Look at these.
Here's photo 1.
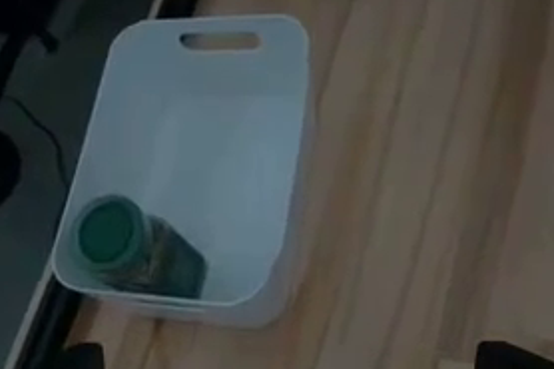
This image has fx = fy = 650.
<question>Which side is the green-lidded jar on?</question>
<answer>left</answer>
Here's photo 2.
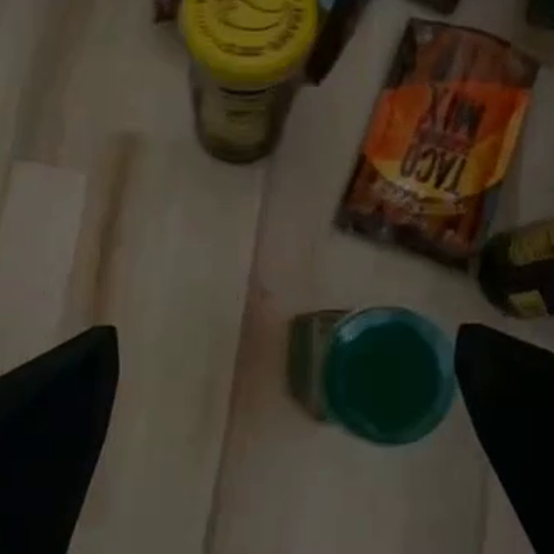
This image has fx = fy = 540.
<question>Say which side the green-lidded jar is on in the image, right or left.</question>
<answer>right</answer>
